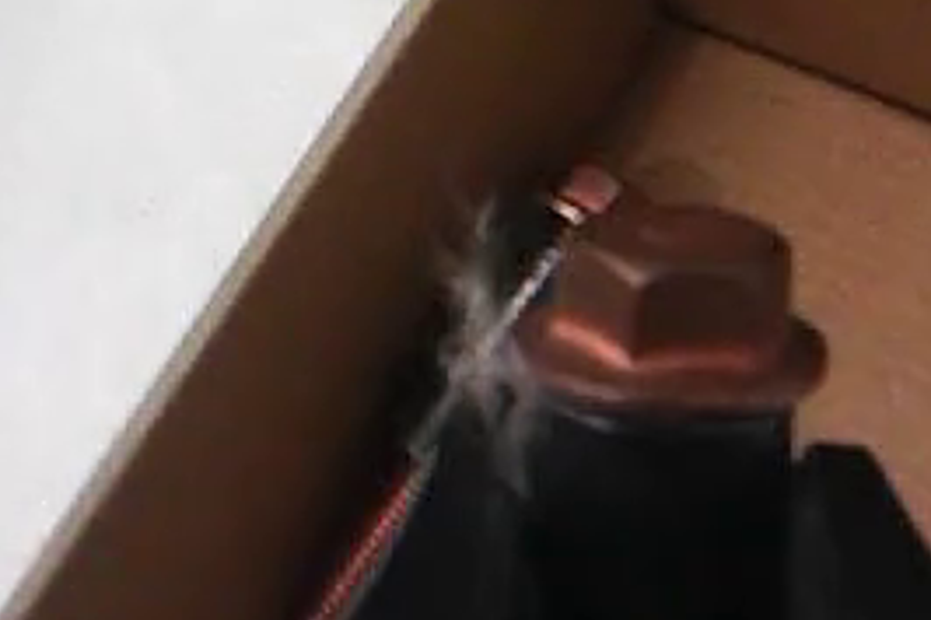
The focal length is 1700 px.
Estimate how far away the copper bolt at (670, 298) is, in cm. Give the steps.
Physical span ≈ 1.3 cm
Endpoints: (670, 208), (670, 411)
Span in pixels = 411 − 208 = 203 px
Distance = focal length × physical span / span in pixels = 1700 × 1.3 / 203 = 10.9 cm
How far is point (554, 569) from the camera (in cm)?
10.4
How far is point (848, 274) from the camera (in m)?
0.242
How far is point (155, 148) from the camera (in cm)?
28.7
